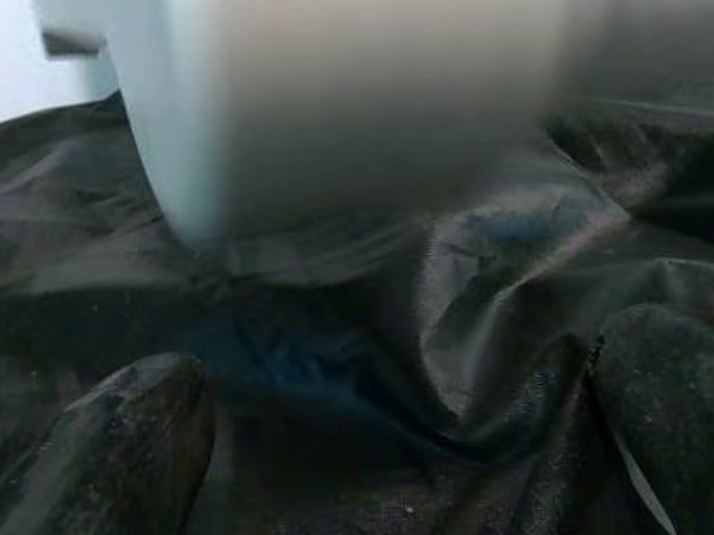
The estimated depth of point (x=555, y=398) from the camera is one hundred four millimetres.
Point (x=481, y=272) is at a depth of one hundred thirty-one millimetres.
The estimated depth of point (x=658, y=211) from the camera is one hundred fifty-two millimetres.
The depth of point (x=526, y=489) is ninety-five millimetres.
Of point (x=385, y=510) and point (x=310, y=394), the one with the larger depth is point (x=310, y=394).
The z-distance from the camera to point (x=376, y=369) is one hundred twenty-two millimetres.
